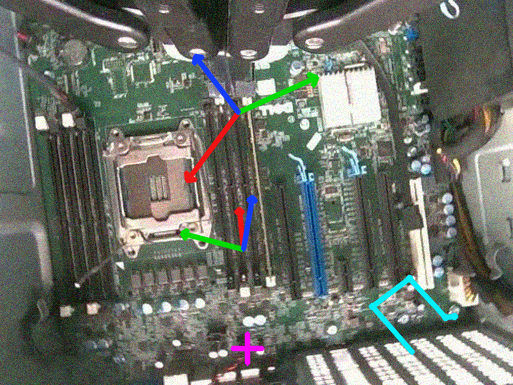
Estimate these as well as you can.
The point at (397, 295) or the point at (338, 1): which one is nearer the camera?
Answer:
The point at (338, 1).
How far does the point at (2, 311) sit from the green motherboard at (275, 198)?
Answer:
Roughly 204 mm.
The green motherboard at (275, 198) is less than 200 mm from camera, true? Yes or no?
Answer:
No.
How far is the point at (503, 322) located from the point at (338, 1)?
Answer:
Roughly 288 mm.
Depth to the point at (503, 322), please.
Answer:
Roughly 287 mm.
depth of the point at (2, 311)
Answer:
Roughly 256 mm.
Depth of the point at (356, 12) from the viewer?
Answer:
Roughly 87 mm.
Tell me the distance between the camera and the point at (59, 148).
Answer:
Roughly 317 mm.
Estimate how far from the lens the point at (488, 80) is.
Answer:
Roughly 229 mm.
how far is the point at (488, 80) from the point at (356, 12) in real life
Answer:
Roughly 182 mm.
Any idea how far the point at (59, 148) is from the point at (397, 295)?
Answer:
Roughly 293 mm.
